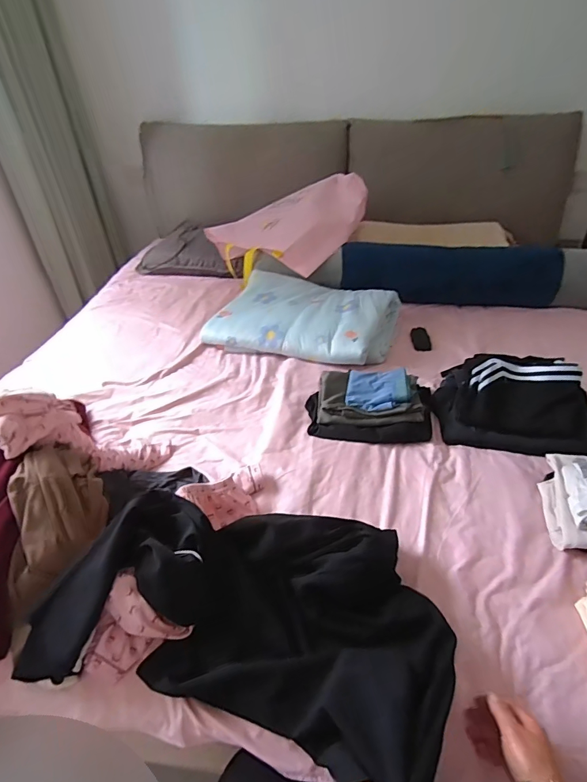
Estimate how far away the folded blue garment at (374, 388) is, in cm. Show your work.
Edge pixels: (345, 397), (413, 393)
Real size ≈ 16.0 cm
Apparent size = √((413 - 345)² + (397 - 393)²) = 68 px
Focal length ≈ 430 px
Distance from the camera = focal length × real size / apparent size = 430 × 16.0 / 68 = 101.2 cm
